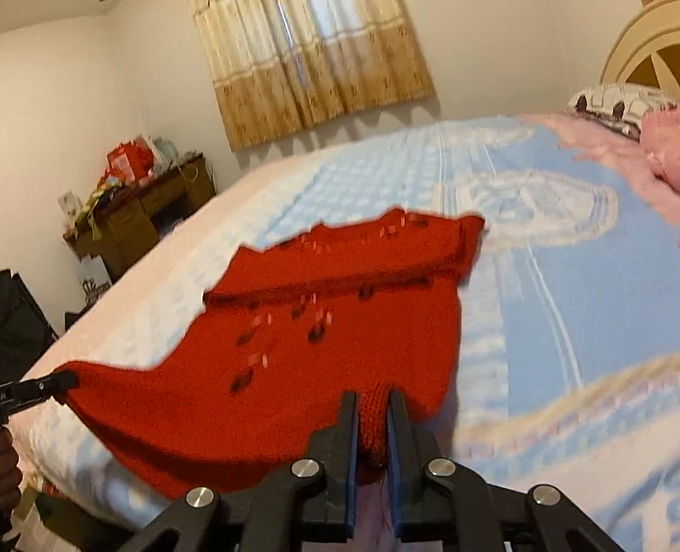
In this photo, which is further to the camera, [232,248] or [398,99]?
[398,99]

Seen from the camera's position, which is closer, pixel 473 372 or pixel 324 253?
pixel 473 372

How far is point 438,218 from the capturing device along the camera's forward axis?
50.6 centimetres

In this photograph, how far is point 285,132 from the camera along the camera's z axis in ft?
7.639

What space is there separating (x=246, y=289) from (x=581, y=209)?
0.515 meters

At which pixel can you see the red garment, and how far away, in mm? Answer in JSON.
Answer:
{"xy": [308, 341], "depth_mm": 341}

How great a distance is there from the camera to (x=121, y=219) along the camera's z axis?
5.896 ft

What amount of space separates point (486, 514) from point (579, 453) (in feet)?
0.445

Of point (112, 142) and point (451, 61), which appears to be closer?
point (451, 61)

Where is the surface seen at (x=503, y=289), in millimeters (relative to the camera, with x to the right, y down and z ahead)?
(163, 11, 318)

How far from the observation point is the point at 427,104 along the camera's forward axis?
2.053 m

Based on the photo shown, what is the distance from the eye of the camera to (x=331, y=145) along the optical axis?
93.64 inches

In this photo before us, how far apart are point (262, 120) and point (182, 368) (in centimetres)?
234.5

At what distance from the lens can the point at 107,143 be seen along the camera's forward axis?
217.4 centimetres

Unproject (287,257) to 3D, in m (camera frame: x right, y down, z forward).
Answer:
(-0.083, -0.031, 0.547)

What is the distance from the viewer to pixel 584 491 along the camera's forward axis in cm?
11.3

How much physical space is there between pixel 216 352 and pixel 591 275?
421 millimetres

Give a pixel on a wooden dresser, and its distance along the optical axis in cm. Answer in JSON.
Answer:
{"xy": [141, 212], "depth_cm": 194.7}

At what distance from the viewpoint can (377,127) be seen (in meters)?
2.226
